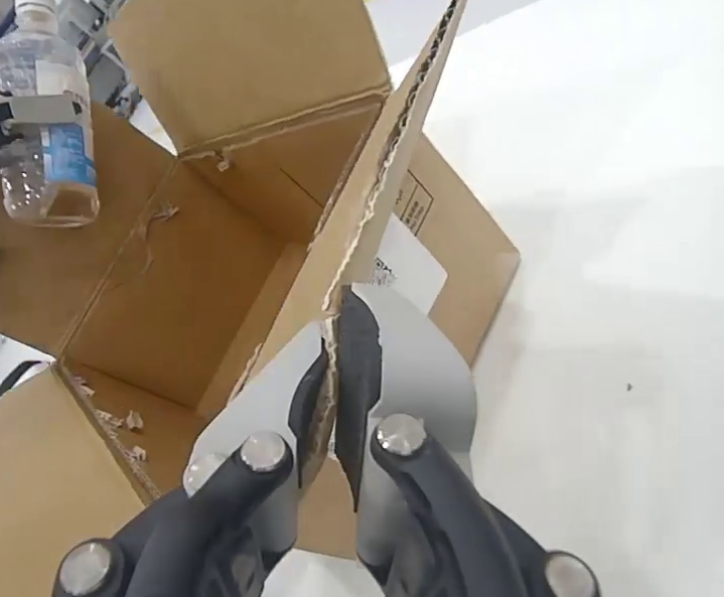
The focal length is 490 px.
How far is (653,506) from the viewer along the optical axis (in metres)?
0.229

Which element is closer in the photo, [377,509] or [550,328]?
[377,509]

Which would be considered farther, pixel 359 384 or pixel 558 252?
pixel 558 252

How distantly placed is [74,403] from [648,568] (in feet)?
1.145

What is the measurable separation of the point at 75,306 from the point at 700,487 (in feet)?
1.422

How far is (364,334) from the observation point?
0.109 m

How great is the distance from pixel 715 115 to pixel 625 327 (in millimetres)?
152

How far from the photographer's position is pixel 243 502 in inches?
2.89

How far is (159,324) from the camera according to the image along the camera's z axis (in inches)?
16.95

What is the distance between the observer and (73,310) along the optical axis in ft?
1.250

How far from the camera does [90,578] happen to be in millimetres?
63

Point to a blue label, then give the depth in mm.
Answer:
(73, 151), 342 mm

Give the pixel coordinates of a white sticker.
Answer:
(415,265)

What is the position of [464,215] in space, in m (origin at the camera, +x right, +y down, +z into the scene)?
(0.058, -0.048, 0.292)

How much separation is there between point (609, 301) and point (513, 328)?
62 millimetres

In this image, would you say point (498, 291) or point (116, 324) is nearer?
point (498, 291)

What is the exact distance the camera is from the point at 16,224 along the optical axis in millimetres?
352

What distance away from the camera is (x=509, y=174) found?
39.7 cm

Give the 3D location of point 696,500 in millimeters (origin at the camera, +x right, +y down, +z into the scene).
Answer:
(155, 94, 219)
